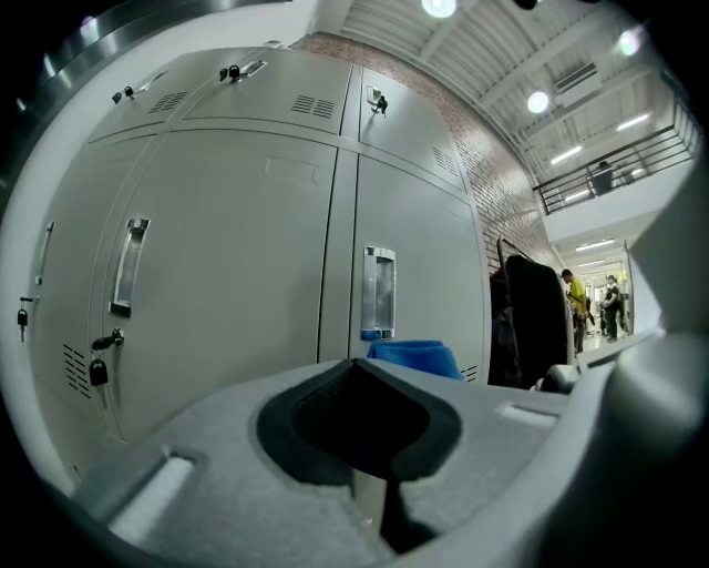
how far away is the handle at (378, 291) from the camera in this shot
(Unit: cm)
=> Depth: 19.1 cm.
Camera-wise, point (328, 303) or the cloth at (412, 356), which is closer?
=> The closer one is the cloth at (412, 356).
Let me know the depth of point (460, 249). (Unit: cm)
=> Roughly 26.0 cm from the viewpoint.
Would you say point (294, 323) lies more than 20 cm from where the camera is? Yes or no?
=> No.
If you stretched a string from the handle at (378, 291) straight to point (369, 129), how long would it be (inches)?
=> Looks like 11.1 in.
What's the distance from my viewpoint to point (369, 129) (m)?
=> The camera is 0.233 m from point (369, 129).
